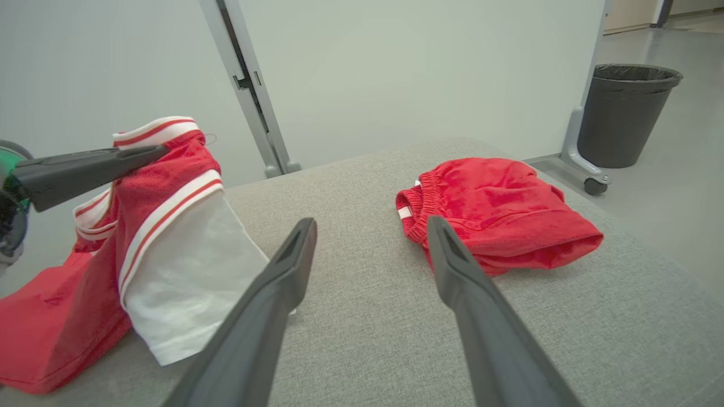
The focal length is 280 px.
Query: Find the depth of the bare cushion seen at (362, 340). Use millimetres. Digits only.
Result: 238
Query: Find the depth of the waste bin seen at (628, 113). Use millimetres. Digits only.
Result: 889
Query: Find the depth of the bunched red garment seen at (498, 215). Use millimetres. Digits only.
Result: 261
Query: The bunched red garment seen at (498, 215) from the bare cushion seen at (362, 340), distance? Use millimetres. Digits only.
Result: 167
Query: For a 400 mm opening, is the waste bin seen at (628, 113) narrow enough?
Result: Yes.
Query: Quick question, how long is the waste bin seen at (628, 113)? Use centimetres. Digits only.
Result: 37.4
